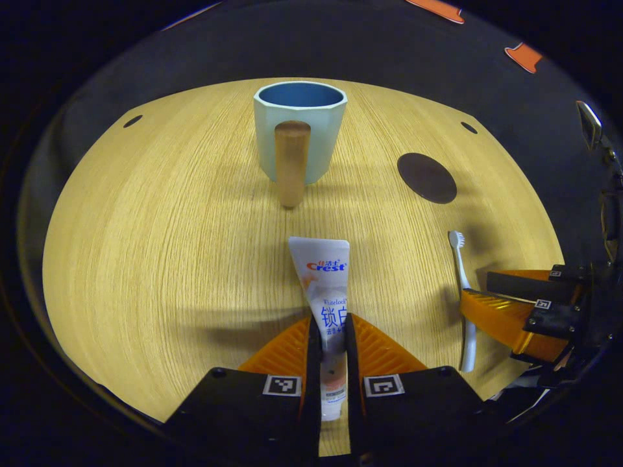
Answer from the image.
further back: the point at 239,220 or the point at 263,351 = The point at 239,220
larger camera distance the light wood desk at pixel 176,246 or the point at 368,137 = The point at 368,137
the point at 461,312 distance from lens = 6.3 in
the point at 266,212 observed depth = 7.8 in
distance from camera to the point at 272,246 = 7.2 in
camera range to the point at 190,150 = 9.5 in
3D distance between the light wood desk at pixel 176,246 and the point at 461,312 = 11.9 in
